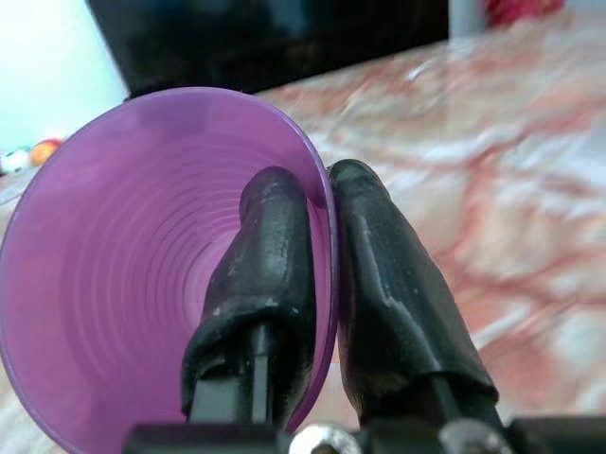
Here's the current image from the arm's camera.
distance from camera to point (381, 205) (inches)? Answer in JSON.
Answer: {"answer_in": 2.9}
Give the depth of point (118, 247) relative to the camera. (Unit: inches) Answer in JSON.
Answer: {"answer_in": 5.0}
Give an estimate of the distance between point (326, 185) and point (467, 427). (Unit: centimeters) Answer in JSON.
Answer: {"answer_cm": 4.9}
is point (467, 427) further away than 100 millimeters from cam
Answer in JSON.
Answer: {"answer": false}
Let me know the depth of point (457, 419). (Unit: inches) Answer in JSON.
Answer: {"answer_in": 2.3}
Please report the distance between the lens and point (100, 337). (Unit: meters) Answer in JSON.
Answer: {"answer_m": 0.115}
